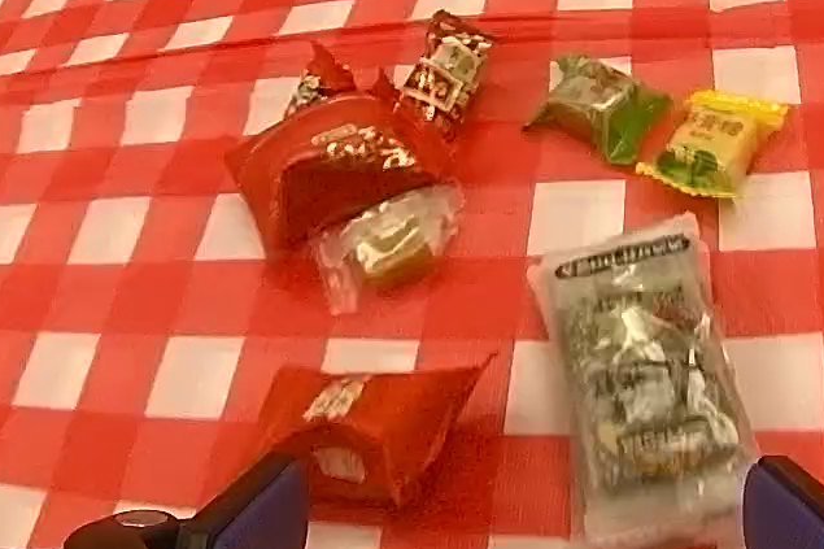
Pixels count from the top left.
How far should the jaws open to grab the snack bag at (x=661, y=434)? Use cm. 3.9
What depth does the camera see the snack bag at (x=661, y=434) at? Use cm. 21.7
I'd like the distance from the camera to the red packet at (x=366, y=434). Use cm. 22.1
